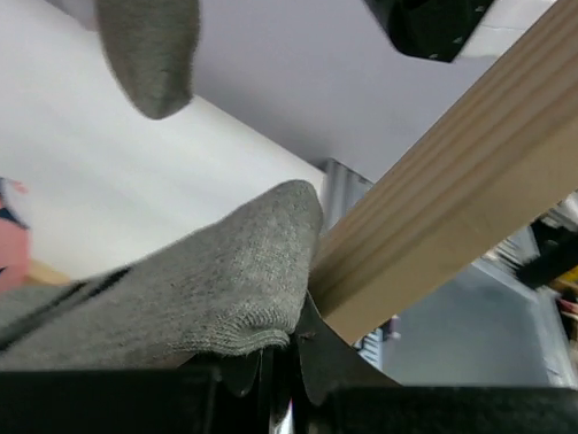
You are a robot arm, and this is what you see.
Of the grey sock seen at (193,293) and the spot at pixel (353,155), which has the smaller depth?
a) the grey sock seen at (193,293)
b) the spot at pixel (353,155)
a
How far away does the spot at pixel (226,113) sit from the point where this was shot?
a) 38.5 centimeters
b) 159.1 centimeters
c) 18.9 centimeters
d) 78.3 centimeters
d
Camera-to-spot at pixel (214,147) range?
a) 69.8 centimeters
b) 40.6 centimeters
a
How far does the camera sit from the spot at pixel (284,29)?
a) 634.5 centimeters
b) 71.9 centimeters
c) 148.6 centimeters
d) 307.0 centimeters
b
